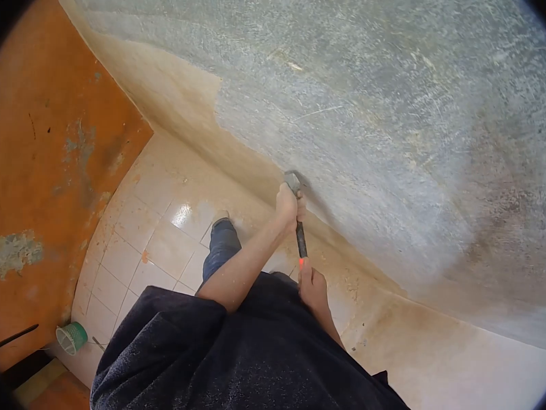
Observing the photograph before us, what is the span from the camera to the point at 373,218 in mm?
420

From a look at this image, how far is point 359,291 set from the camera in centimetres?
145.6

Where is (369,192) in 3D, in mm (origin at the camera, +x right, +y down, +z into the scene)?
(166, -23, 335)

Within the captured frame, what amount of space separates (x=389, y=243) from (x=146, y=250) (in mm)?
1446

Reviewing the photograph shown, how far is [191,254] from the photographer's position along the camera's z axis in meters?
1.301

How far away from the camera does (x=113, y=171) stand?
44.94 inches

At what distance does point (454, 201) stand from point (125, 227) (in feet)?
5.527

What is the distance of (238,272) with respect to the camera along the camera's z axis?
36.4 centimetres

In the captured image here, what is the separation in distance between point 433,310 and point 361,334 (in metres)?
0.598

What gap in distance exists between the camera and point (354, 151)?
26.1 centimetres

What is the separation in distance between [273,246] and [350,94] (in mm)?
325

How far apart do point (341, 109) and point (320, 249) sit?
130.3 cm

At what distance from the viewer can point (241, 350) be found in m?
0.190

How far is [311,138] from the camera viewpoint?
12.09 inches

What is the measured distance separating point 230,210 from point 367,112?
1.211m

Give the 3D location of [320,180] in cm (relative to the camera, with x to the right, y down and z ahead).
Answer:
(10.0, -5.2, 43.4)

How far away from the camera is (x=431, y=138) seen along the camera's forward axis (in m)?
0.146

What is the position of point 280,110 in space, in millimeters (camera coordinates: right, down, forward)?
(10, -138, 287)
